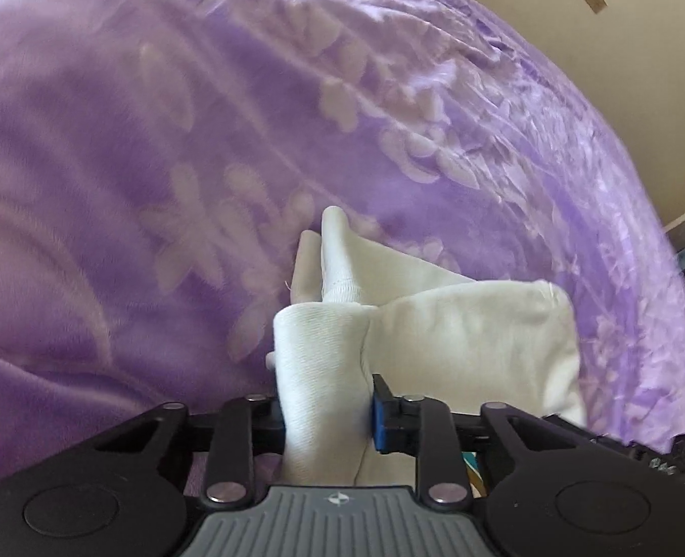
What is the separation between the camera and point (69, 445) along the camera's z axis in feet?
0.26

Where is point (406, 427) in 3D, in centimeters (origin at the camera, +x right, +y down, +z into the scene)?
(1.8, 4.0, 9.6)

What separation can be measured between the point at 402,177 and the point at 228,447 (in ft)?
0.66

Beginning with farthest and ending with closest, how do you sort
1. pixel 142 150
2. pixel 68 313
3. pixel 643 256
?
pixel 643 256 > pixel 142 150 > pixel 68 313

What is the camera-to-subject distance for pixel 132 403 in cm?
10.1

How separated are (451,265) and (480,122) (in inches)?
7.57

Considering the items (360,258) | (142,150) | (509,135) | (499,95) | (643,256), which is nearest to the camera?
(142,150)

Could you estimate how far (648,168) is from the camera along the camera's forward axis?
177.5 cm

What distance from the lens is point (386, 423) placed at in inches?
3.88

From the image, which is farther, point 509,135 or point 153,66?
point 509,135

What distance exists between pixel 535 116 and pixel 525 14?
1288 mm

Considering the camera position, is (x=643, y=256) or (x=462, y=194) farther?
(x=643, y=256)

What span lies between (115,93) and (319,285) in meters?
0.12

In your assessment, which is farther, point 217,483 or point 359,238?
point 359,238

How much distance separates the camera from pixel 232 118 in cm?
16.7

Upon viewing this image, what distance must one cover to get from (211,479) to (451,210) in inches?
8.96

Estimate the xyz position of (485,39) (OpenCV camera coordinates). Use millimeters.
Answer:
(293, -493, 620)

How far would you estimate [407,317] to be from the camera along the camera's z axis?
178 millimetres

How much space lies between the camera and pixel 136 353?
0.11 metres

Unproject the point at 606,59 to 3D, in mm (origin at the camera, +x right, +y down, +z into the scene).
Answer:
(1331, -1119, 1312)

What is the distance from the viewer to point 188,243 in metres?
0.14

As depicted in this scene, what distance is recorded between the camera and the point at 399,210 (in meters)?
0.22

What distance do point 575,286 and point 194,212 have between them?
1.213ft
